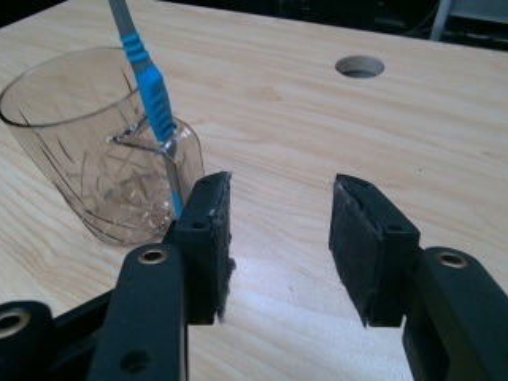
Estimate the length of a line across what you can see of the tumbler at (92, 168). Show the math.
Real span ~ 11.7 cm
Edges: (52, 59), (121, 245)
Apparent span = sqrt((121 - 52)**2 + (245 - 59)**2) = 198 px
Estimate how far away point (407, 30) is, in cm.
183.4
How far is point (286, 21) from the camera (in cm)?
46.1
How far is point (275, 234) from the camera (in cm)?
22.2
